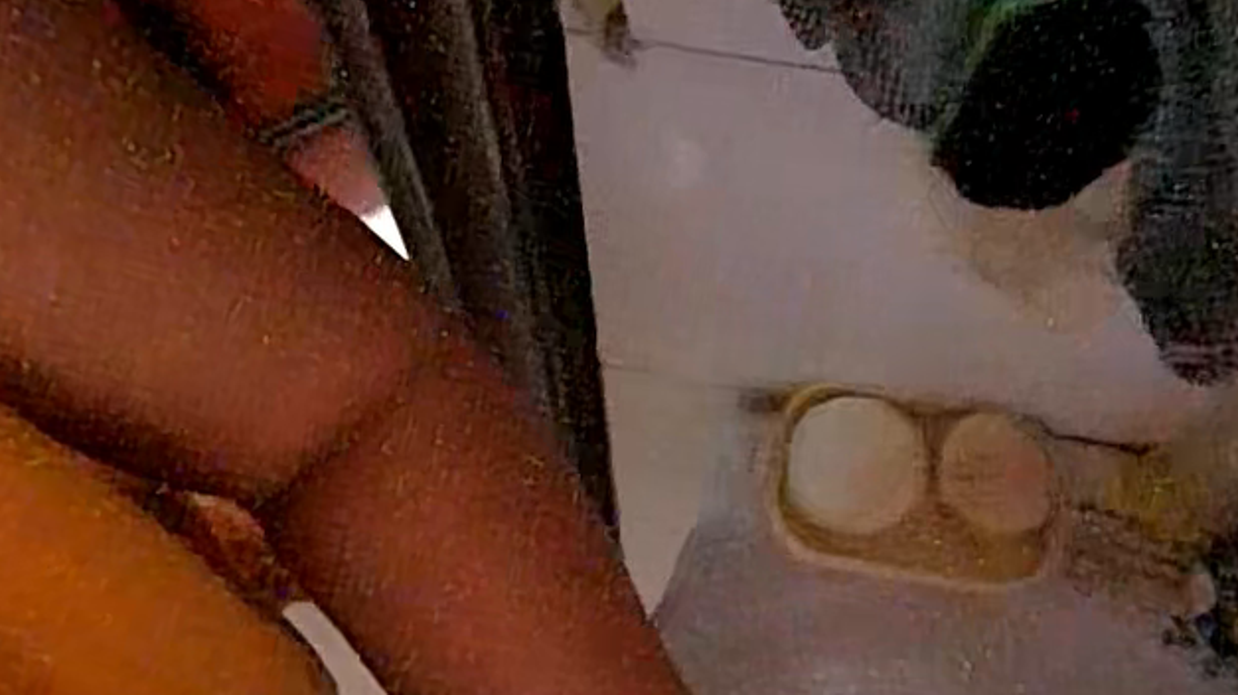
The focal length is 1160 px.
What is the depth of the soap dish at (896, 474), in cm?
52.6
